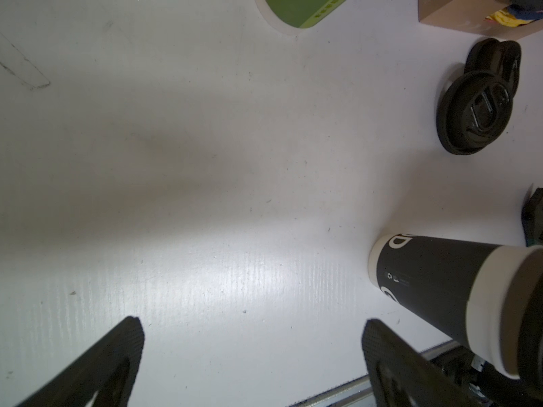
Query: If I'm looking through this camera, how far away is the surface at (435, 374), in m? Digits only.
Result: 0.068
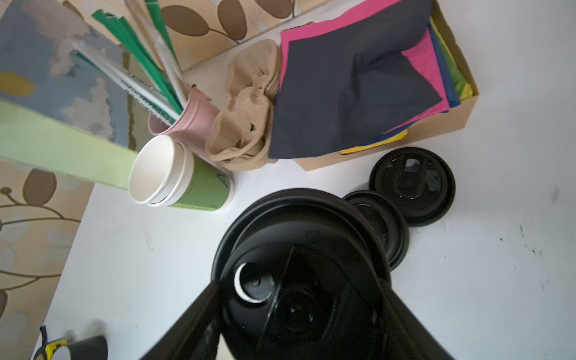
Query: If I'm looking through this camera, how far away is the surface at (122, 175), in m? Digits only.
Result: 0.378
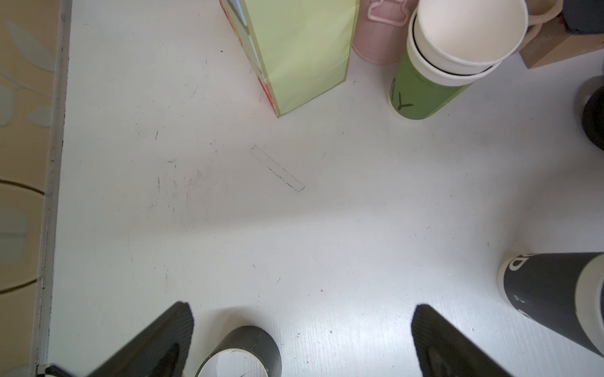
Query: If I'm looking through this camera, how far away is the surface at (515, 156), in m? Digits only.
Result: 0.290
